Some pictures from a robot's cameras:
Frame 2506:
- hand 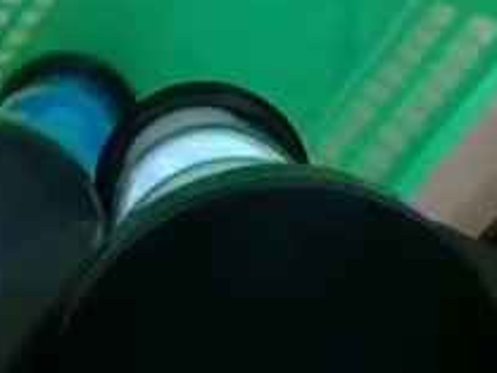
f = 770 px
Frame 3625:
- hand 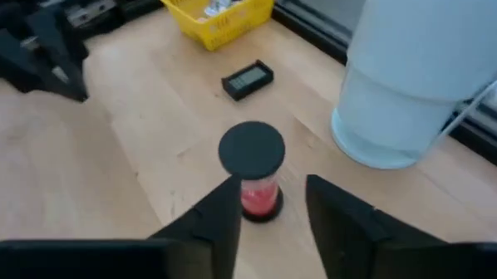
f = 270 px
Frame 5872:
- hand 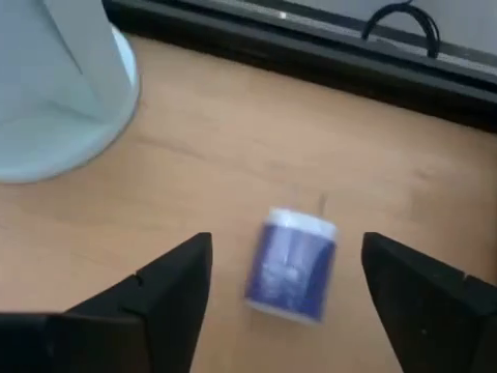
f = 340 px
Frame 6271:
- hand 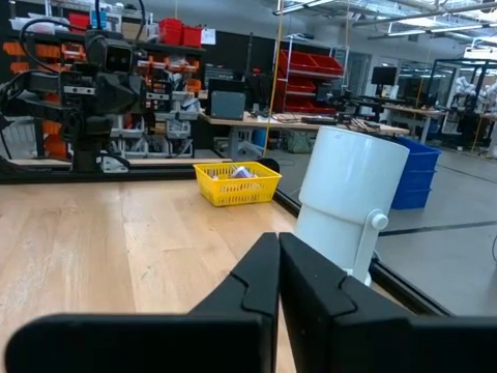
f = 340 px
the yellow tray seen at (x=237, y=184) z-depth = 644 millimetres
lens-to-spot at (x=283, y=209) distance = 673 millimetres
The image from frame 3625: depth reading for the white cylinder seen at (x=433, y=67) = 177 millimetres
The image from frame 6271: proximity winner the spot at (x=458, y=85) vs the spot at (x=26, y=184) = the spot at (x=26, y=184)
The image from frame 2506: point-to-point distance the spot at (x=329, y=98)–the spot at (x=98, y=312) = 183 millimetres
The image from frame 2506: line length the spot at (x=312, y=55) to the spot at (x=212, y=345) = 179 millimetres
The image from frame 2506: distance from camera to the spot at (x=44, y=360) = 74 millimetres
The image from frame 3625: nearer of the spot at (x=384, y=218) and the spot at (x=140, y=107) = the spot at (x=384, y=218)
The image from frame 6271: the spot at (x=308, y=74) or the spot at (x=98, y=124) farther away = the spot at (x=308, y=74)
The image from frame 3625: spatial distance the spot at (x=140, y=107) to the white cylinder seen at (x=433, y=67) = 321 millimetres
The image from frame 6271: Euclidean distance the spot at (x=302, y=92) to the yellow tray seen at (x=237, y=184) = 3418 millimetres
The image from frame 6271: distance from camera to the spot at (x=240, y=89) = 2365 millimetres
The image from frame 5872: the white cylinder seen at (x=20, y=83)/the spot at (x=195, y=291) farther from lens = the white cylinder seen at (x=20, y=83)
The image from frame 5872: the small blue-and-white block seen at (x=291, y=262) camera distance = 119 millimetres
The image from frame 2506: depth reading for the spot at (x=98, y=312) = 74 millimetres
